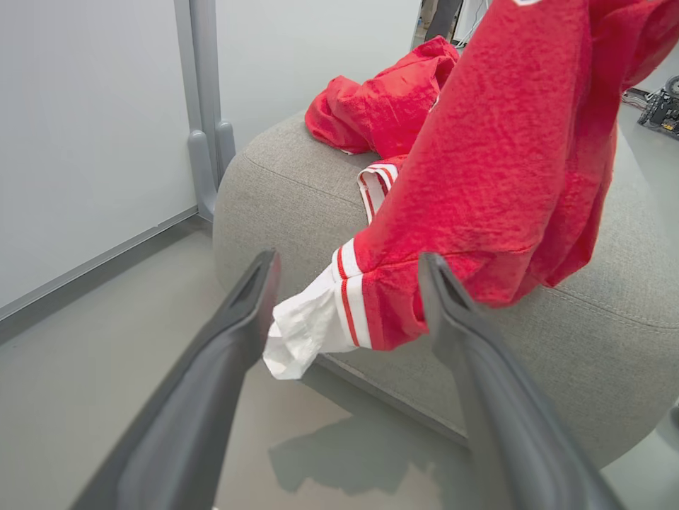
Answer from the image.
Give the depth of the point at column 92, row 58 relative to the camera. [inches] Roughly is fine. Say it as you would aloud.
Eighteen inches.
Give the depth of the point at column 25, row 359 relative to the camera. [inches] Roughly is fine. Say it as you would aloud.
Twenty inches.
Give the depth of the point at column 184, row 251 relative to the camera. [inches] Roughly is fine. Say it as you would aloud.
Twenty-nine inches.
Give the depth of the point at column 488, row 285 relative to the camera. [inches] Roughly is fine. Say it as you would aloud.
Eight inches.
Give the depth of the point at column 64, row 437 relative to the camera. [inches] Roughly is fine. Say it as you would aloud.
Seventeen inches.
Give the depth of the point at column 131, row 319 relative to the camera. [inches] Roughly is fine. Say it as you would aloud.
Twenty-three inches.
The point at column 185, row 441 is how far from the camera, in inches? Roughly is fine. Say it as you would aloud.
Two inches.
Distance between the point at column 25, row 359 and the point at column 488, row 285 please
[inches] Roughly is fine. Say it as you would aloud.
Twenty-six inches.
